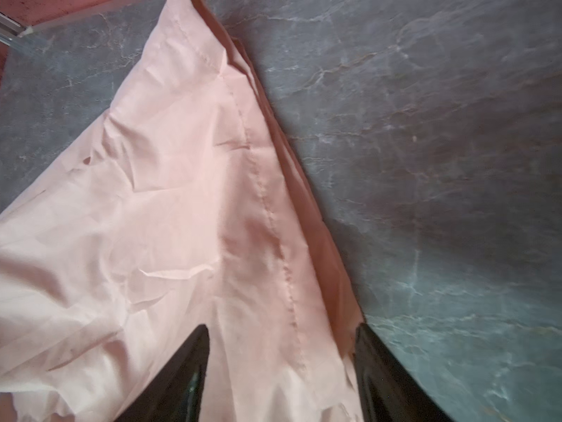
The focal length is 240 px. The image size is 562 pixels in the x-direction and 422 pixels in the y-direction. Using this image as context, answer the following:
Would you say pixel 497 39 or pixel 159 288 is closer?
pixel 497 39

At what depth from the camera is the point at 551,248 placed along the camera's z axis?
0.410ft

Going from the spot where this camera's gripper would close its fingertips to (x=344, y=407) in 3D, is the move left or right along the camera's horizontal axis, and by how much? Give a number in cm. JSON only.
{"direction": "right", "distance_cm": 4.1}

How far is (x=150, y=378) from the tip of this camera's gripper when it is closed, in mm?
168

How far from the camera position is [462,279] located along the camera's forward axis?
5.43 inches

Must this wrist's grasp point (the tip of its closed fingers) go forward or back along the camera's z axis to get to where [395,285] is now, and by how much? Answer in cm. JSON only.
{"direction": "forward", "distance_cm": 5.5}

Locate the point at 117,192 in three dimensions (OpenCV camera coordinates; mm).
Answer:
(-151, -16, 216)

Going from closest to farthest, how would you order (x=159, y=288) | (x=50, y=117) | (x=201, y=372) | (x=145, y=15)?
1. (x=201, y=372)
2. (x=159, y=288)
3. (x=145, y=15)
4. (x=50, y=117)

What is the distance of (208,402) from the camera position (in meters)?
0.165

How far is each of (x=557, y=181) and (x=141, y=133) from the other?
0.285 m

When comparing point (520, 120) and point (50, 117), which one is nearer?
point (520, 120)

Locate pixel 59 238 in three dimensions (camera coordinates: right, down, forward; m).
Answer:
(-0.222, 0.025, 0.234)

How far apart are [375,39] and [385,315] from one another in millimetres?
179

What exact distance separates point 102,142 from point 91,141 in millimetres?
18

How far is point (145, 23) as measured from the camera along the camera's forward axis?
27.4cm

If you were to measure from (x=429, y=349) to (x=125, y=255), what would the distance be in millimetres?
247

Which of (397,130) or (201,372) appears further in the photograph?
(397,130)

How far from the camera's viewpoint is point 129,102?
0.206 metres

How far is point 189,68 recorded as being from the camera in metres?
0.199

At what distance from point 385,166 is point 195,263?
0.526ft

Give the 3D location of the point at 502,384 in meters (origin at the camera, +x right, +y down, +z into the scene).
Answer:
(0.116, 0.085, 0.128)

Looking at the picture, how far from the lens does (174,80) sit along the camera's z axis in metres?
0.200

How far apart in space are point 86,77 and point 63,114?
62 millimetres

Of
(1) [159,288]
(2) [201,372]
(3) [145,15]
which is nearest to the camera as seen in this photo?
(2) [201,372]

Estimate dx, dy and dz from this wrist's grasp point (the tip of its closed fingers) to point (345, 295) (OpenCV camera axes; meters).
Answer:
(0.044, 0.003, 0.060)

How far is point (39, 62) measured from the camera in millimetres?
375

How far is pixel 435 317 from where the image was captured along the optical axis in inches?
5.56
